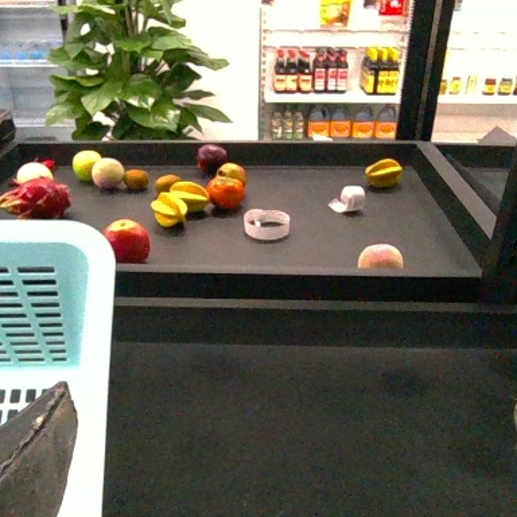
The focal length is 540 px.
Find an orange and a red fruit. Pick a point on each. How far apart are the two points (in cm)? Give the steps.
Orange: at (226, 193), depth ≈ 122.4 cm
Red fruit: at (41, 197), depth ≈ 115.9 cm
Difference in the image plane ≈ 40.2 cm
Depth difference = 122.4 − 115.9 = 6.5 cm
Distance = √(difference in the image plane² + depth difference²) = √(40.2² + 6.5²) = 40.7 cm
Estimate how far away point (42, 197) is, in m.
1.16
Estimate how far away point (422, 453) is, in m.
0.65
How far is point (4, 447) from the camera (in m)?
0.08
